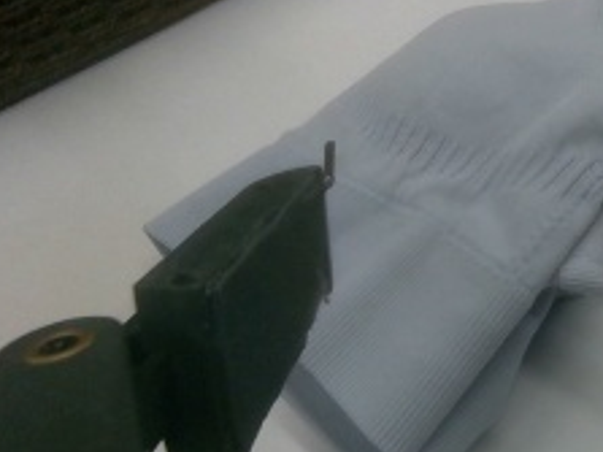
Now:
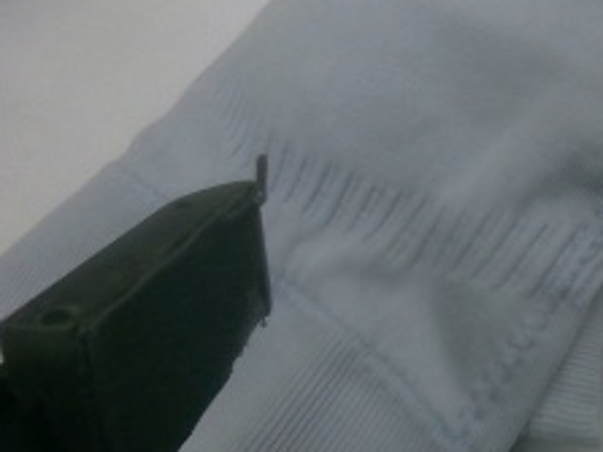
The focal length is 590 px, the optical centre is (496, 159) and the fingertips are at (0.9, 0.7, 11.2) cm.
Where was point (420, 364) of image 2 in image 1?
[486, 237]
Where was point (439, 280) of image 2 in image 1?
[497, 190]
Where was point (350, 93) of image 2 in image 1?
[440, 89]
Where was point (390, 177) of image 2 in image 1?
[471, 138]
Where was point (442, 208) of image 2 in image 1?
[505, 155]
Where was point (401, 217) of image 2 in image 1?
[477, 163]
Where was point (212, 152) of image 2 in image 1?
[346, 132]
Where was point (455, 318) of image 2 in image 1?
[508, 210]
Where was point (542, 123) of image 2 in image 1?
[571, 101]
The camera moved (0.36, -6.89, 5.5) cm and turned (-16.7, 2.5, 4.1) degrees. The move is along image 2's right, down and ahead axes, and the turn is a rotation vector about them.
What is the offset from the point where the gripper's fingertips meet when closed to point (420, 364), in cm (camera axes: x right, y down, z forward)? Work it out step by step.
Same point in image 1: (486, 237)
Lens distortion: small
Corrected for the turn = (486, 237) rotated by (16.7, -2.5, -4.1) degrees = (459, 65)
Parallax in y = 65 − 364 = -299 px
Pixels from centre = 65 − 159 = -94 px
Depth = (focal length × move down − pixels from centre × move ahead) / parallax = (590 × (-6.89) − (-94) × 5.5) / (-299) = (-4065.1 − (-517)) / (-299) = -3548.1 / (-299) = 11.9 cm
Right of the camera = (x − centre x) × depth / focal length = (420 − 496) × 11.9 / 590 = -1.5 cm
Down from the camera = (y − centre y) × depth / focal length = (364 − 159) × 11.9 / 590 = 4.1 cm
From the fingertips = (right, down, depth) − fingertips = (-1.5, 4.1, 11.9) − (0.9, 0.7, 11.2) = (-2.4, 3.4, 0.7) cm
Is that point where the fingertips would close? no
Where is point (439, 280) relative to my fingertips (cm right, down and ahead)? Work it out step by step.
Same point in image 1: (497, 190)
Lens distortion: small
Corrected for the turn = (497, 190) rotated by (16.7, -2.5, -4.1) degrees = (467, 16)
Parallax in y = 16 − 280 = -264 px
Pixels from centre = 16 − 159 = -143 px
Depth = (focal length × move down − pixels from centre × move ahead) / parallax = (590 × (-6.89) − (-143) × 5.5) / (-264) = (-4065.1 − (-786.5)) / (-264) = -3278.6 / (-264) = 12.4 cm
Right of the camera = (x − centre x) × depth / focal length = (439 − 496) × 12.4 / 590 = -1.2 cm
Down from the camera = (y − centre y) × depth / focal length = (280 − 159) × 12.4 / 590 = 2.5 cm
From the fingertips = (right, down, depth) − fingertips = (-1.2, 2.5, 12.4) − (0.9, 0.7, 11.2) = (-2.1, 1.8, 1.2) cm
Is that point where the fingertips would close? no
